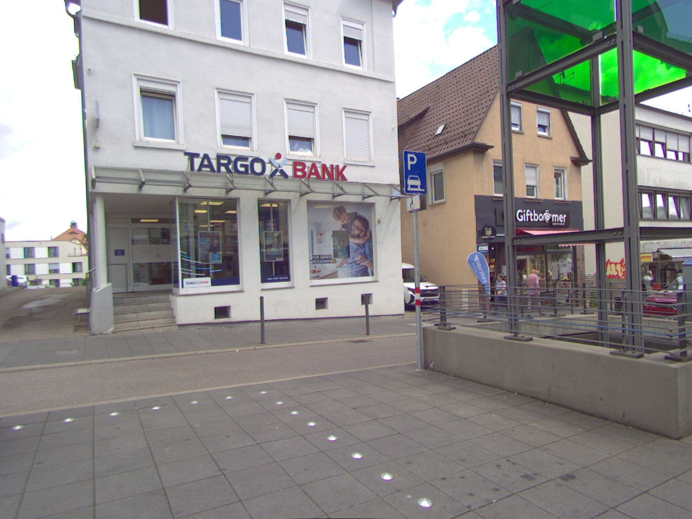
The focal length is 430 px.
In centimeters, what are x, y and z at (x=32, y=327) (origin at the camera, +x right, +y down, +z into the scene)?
(-771, 160, 1032)

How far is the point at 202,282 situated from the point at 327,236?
4106 millimetres

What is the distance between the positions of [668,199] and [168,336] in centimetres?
3117

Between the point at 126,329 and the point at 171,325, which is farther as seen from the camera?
the point at 171,325

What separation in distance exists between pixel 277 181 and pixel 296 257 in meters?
2.26

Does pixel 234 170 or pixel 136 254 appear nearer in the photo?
pixel 234 170

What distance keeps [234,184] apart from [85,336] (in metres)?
4.93

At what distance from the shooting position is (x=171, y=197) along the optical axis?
1142cm

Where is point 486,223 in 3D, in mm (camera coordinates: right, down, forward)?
(5407, -1312, 16499)

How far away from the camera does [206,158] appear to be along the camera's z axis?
10.9m

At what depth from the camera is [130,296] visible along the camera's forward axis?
11.6m

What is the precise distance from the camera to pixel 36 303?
581 inches

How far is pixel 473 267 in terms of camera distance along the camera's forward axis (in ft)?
55.3

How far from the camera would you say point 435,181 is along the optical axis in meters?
21.4

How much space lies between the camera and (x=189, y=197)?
40.0 ft

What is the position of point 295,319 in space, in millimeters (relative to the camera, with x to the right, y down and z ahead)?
(-1546, 1750, 12870)

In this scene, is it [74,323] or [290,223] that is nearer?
[74,323]

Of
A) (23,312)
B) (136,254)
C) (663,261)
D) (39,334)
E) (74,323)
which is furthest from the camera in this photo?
(663,261)

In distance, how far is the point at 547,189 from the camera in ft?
63.8

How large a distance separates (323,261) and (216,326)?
154 inches

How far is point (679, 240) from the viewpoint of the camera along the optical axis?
2406cm

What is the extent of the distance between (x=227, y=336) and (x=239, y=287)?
2379 mm

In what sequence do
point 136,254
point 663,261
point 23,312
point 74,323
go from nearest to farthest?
point 74,323
point 23,312
point 136,254
point 663,261
